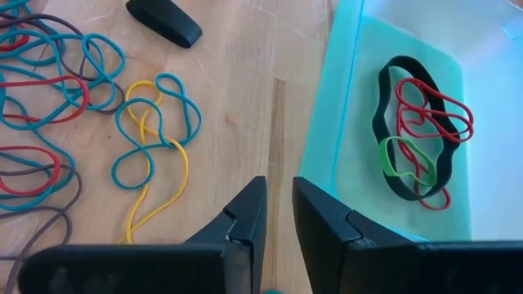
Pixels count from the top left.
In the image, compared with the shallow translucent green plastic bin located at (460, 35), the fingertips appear lower.
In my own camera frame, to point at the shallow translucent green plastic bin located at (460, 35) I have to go up.
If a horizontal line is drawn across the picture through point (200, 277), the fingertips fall above it.
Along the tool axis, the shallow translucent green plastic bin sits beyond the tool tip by 219 mm.
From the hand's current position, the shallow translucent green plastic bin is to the right.
